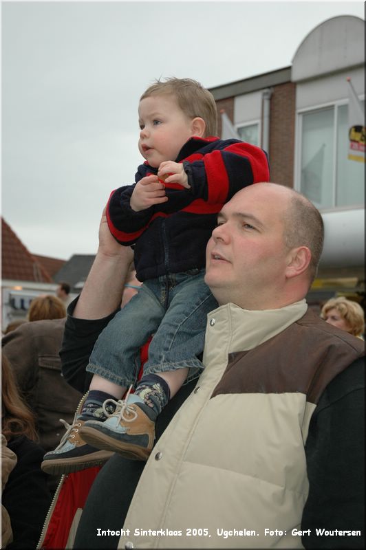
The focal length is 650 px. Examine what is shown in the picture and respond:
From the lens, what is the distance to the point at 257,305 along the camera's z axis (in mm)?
2260

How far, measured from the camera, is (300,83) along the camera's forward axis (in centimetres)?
1434

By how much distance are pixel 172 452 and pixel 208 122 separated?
146 centimetres

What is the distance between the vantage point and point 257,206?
228 centimetres

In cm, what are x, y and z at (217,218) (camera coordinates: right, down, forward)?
(13, -22, 248)

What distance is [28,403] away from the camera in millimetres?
4648

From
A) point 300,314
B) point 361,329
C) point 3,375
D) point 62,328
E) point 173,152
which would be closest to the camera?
point 300,314

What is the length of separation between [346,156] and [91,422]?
12.7 m

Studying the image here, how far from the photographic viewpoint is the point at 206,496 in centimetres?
181

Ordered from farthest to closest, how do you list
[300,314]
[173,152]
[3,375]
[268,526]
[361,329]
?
1. [361,329]
2. [3,375]
3. [173,152]
4. [300,314]
5. [268,526]

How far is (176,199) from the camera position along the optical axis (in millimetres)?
2510

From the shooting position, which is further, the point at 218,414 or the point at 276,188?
the point at 276,188

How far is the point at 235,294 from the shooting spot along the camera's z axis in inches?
88.2

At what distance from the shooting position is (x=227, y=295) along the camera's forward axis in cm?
226

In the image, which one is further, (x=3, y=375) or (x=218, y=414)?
(x=3, y=375)

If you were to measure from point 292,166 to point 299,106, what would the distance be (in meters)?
1.31

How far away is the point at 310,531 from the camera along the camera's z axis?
1.79 meters

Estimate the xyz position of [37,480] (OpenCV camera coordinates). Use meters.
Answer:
(-0.73, 1.03, 3.29)

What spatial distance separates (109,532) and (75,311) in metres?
0.96

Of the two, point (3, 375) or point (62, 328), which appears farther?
point (62, 328)

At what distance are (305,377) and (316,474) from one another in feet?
0.90

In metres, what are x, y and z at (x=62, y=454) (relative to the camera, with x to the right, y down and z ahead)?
(-0.43, 0.65, 2.35)

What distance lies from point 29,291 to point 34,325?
30.8 ft
